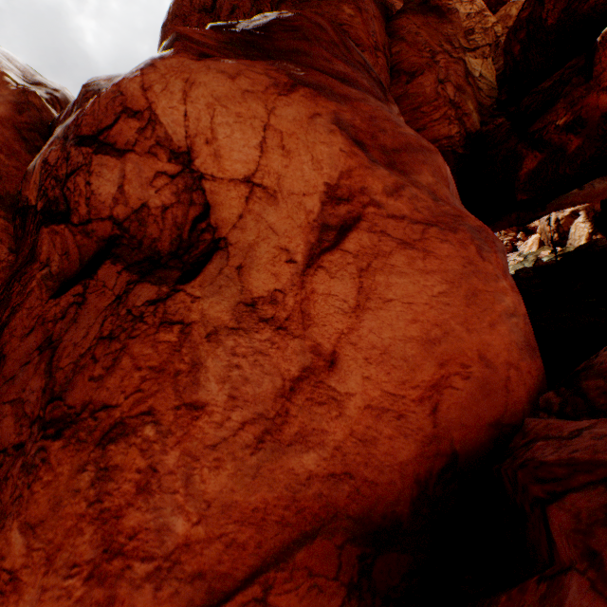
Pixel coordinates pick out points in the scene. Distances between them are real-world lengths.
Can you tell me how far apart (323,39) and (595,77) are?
1221 centimetres

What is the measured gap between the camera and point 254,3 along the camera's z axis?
61.7 ft

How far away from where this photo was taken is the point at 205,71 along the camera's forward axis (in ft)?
25.8

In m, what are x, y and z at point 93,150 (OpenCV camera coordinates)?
(-5.42, -3.95, 7.82)

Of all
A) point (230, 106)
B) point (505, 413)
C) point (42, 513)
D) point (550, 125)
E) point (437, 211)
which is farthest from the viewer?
point (550, 125)

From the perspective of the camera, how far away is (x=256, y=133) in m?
7.51

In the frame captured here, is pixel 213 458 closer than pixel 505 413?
Yes

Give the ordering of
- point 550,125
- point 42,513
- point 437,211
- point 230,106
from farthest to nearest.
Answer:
1. point 550,125
2. point 437,211
3. point 230,106
4. point 42,513

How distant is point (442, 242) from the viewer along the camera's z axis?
25.2 feet

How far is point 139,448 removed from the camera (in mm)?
5328

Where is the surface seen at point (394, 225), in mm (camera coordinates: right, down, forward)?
(2228, -1925, 7465)

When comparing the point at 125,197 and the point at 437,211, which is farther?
the point at 437,211

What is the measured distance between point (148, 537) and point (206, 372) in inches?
105

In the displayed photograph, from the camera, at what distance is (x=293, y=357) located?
19.7ft

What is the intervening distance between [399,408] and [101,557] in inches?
222

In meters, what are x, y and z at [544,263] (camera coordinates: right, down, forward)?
(22.36, -3.73, 28.11)

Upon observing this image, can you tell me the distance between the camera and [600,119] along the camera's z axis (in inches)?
554

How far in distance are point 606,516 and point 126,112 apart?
37.9 ft

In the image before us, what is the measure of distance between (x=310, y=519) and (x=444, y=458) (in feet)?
10.1

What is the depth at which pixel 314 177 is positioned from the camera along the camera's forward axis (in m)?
7.41

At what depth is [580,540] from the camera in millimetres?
3406

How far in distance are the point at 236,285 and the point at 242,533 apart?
176 inches

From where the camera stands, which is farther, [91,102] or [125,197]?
[91,102]
